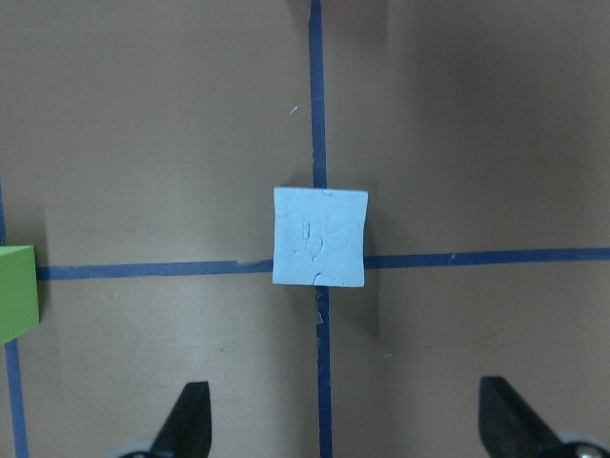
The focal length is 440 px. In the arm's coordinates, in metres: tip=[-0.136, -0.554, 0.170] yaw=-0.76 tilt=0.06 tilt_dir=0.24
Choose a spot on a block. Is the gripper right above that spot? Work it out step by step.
Block: at (318, 221)
Going straight down, the gripper lands at: (318, 291)
Error right in the image ≈ -0.002 m
Error up in the image ≈ 0.056 m
Image right, in the arm's axes = (cos(yaw), sin(yaw)) = (cos(-0.76), sin(-0.76)) = (0.725, -0.689)
Image up, in the arm's axes = (-sin(yaw), cos(yaw)) = (0.689, 0.725)
Move = error right × image right + error up × image up = -0.002 × (0.725, -0.689) + 0.056 × (0.689, 0.725) = (0.037, 0.042) m
Goal = tip + move = (-0.136, -0.554) + (0.037, 0.042) = (-0.099, -0.512) m
Distance to move = √(0.037² + 0.042²) = 0.056 m
Lined up (within 0.02 m)? 0.056 ≥ 0.02, so no
